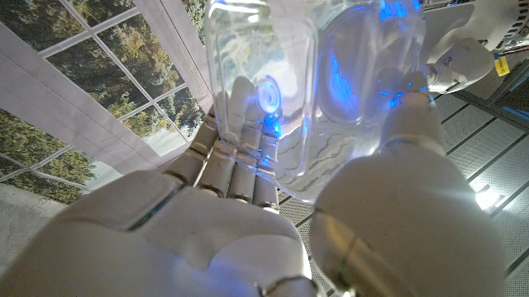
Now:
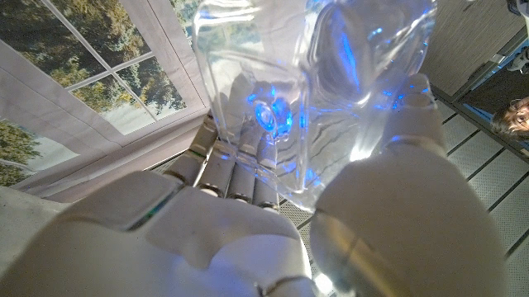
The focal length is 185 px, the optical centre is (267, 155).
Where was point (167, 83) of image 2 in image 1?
[197, 109]
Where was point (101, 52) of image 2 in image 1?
[146, 87]
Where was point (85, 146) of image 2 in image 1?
[129, 167]
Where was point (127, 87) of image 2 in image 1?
[165, 115]
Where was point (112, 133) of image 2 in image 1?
[151, 155]
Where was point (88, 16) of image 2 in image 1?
[138, 60]
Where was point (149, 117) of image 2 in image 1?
[181, 139]
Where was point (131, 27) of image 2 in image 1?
[169, 65]
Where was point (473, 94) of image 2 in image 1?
[512, 95]
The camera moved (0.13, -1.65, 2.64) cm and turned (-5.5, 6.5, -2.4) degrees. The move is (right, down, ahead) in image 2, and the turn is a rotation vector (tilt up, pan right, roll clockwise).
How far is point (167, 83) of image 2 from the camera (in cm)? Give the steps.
In image 1: (197, 109)
Lens distortion: small, but non-square pixels can throw off triangulation
Estimated depth ≈ 58.2 cm
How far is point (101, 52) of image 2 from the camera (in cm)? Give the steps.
In image 1: (146, 87)
Lens distortion: small, but non-square pixels can throw off triangulation
Estimated depth ≈ 45.2 cm
